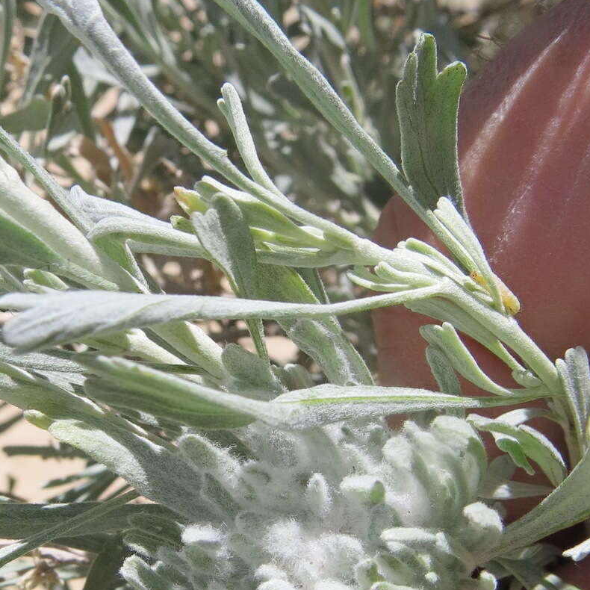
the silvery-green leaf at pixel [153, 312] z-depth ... 12.1 centimeters
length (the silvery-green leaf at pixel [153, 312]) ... 3.3 centimeters
